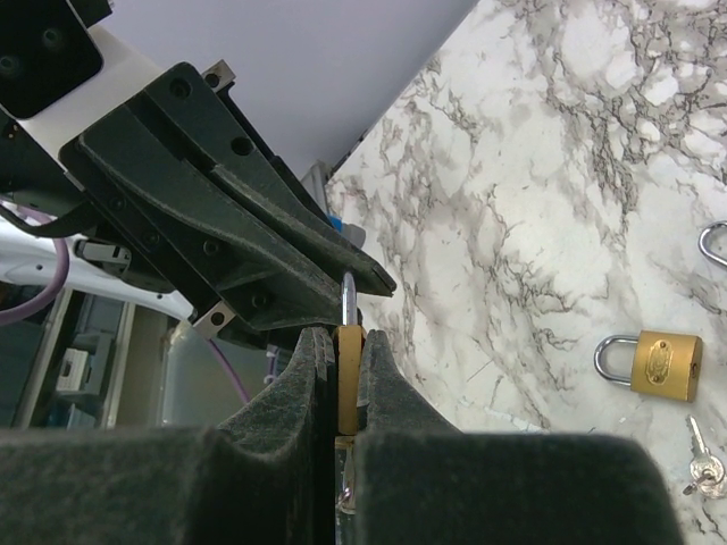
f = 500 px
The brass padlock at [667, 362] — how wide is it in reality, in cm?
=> 3.5 cm
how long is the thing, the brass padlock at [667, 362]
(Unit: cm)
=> 6.1 cm
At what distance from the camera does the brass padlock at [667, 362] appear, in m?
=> 0.274 m
